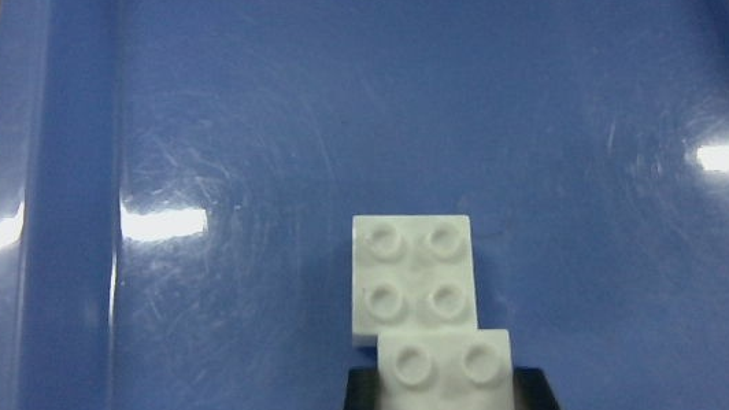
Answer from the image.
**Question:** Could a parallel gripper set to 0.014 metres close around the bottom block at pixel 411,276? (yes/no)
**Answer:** No

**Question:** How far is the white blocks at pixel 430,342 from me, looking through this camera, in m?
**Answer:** 0.152 metres

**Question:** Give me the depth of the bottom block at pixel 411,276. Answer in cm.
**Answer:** 16.5 centimetres

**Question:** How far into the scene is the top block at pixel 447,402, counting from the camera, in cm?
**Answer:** 14.7 centimetres

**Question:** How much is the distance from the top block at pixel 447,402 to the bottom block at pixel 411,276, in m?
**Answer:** 0.033 metres

